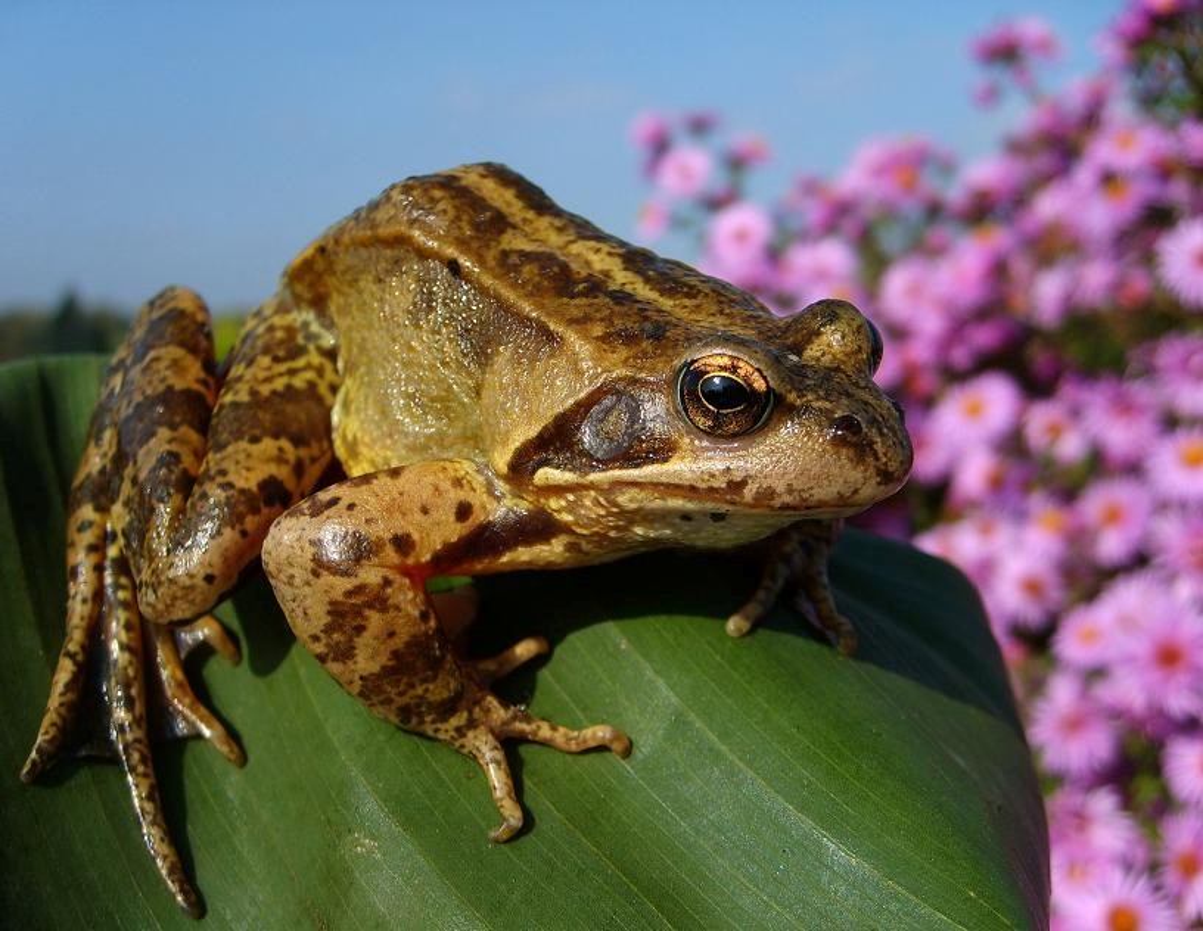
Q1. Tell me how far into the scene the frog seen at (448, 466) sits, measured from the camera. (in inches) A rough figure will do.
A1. Maybe 5 inches.

